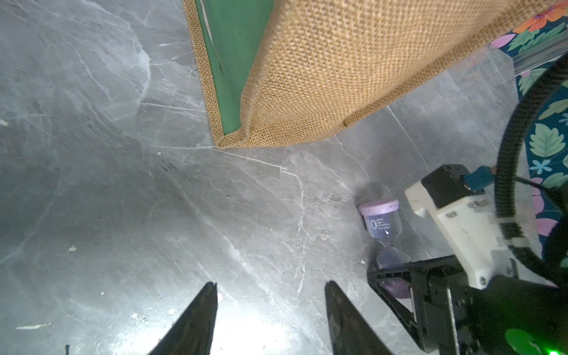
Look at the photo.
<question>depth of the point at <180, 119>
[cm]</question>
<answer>19.9 centimetres</answer>
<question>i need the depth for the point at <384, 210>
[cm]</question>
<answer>23.7 centimetres</answer>
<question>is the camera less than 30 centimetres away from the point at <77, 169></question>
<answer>yes</answer>
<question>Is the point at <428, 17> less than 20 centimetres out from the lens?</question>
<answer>yes</answer>
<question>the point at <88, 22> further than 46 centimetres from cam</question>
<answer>no</answer>
